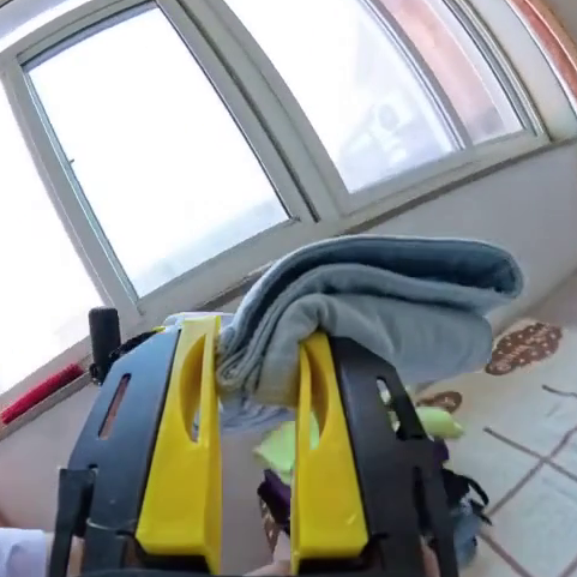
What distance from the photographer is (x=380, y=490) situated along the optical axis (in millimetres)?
63

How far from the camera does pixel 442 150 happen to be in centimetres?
145.2

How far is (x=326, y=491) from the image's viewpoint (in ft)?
0.204

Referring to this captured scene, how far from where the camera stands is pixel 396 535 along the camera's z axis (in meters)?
0.053

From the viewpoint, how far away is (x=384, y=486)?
0.063 meters

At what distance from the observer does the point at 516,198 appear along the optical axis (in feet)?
4.183

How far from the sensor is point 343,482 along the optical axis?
6.4 cm

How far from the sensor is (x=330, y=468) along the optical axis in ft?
0.221

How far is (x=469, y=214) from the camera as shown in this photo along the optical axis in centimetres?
122.2
